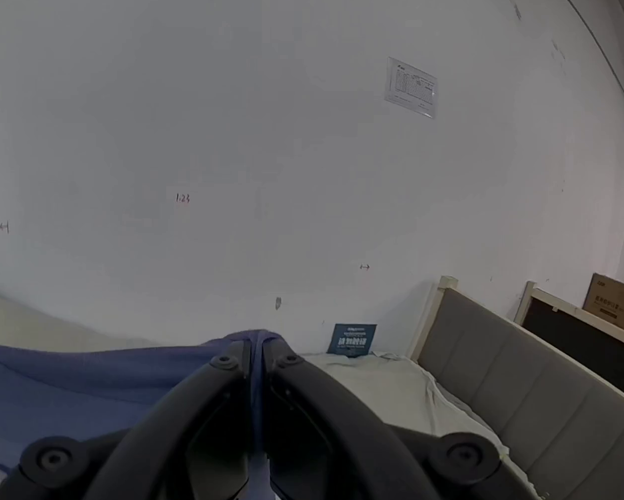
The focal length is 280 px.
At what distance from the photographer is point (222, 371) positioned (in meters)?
0.08

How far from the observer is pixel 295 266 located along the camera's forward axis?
89.6 centimetres

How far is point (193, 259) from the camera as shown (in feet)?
2.59

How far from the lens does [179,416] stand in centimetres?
5.8

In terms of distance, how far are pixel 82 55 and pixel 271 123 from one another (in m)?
0.64

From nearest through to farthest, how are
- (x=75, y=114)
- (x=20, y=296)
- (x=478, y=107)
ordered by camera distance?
(x=75, y=114)
(x=20, y=296)
(x=478, y=107)

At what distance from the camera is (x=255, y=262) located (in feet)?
2.79

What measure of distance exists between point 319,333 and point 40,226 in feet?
3.34

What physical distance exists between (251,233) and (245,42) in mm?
573

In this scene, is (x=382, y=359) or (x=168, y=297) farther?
(x=382, y=359)

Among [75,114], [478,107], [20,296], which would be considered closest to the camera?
[75,114]

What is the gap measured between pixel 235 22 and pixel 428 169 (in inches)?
31.82

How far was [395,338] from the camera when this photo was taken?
1.12 metres

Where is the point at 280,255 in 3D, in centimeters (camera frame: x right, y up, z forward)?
(-9.6, -1.7, 87.0)

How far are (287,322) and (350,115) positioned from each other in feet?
2.30

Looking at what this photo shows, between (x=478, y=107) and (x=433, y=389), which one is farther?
(x=478, y=107)

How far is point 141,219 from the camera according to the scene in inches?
27.98

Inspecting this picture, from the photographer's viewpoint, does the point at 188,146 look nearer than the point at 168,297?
Yes

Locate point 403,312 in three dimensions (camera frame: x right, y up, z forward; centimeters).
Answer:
(36.6, -25.1, 109.2)

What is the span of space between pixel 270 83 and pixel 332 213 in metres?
0.44

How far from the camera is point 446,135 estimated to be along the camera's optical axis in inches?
37.33

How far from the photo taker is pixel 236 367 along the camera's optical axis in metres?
0.09

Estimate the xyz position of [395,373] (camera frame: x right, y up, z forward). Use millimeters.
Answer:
(297, -425, 916)
